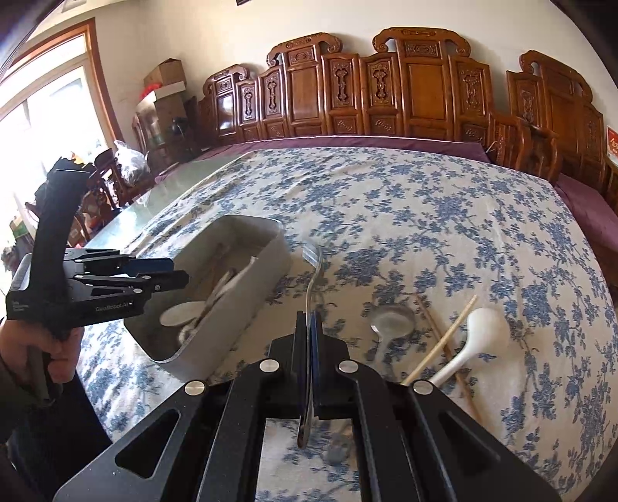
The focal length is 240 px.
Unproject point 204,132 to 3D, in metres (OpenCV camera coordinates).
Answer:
(-0.890, -1.112, 1.705)

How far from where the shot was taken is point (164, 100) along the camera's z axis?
1376 millimetres

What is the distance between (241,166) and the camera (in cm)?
65.3

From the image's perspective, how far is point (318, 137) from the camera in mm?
1191

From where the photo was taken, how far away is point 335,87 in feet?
3.511

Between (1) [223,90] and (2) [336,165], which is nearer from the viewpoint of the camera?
(2) [336,165]

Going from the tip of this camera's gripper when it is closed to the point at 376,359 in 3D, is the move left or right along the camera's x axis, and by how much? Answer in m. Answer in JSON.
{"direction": "right", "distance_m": 0.059}

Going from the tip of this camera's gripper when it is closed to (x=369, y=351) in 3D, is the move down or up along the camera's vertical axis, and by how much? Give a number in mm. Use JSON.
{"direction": "down", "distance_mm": 44}

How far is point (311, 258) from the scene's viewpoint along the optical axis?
0.991 ft

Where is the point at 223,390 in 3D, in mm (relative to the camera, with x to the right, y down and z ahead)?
(-29, 45, 69)

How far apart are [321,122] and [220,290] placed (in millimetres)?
1278

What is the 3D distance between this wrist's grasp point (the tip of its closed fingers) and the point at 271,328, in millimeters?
117

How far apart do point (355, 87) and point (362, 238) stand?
3.809ft

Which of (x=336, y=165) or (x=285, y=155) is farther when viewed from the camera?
(x=285, y=155)

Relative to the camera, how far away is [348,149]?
2.002 feet

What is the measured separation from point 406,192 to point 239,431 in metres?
0.421

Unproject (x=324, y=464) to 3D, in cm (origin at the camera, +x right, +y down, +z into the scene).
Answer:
(1.3, 15.3, 12.9)

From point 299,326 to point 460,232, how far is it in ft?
0.952

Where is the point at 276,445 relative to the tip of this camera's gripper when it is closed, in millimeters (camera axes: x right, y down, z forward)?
(-26, 110, 17)

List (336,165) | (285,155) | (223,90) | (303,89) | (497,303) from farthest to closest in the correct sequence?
(223,90) > (303,89) > (285,155) > (336,165) > (497,303)

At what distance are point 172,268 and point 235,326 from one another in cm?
9.3

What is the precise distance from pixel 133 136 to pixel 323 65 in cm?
175.3

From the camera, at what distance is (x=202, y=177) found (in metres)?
0.703

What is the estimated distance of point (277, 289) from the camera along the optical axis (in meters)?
0.274

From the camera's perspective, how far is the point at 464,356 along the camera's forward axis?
15.7 centimetres

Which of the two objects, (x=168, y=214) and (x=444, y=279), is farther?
(x=168, y=214)

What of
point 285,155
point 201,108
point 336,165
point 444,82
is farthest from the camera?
point 201,108
